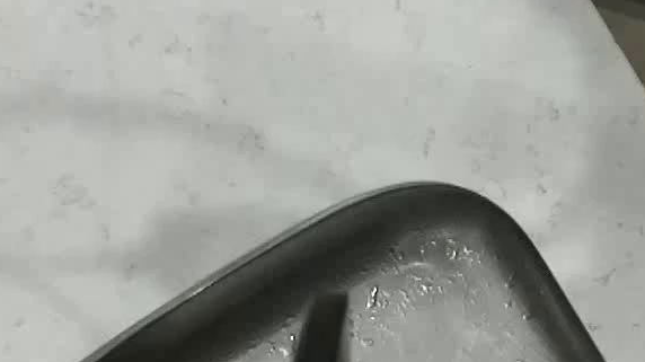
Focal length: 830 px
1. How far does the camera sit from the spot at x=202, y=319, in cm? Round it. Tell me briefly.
Depth: 54 cm.
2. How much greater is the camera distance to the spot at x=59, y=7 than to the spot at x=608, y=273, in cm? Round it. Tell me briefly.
10 cm.
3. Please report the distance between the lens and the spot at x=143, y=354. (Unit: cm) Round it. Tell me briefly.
About 56 cm from the camera.
